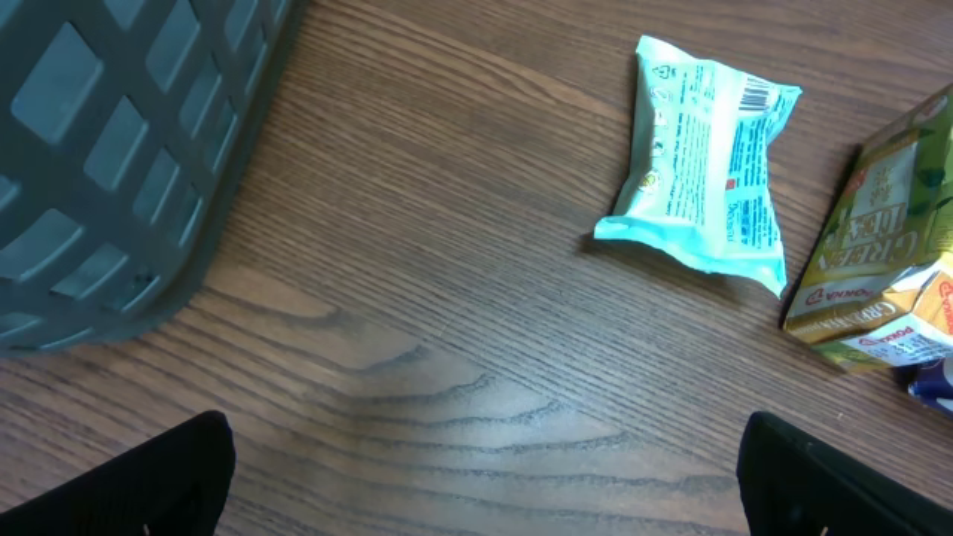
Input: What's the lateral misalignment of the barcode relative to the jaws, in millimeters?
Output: right by 139 mm
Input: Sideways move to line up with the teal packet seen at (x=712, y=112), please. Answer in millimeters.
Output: right by 114 mm
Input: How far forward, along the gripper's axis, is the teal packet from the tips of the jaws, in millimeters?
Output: 174 mm
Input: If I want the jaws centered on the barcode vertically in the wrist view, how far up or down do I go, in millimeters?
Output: up by 45 mm
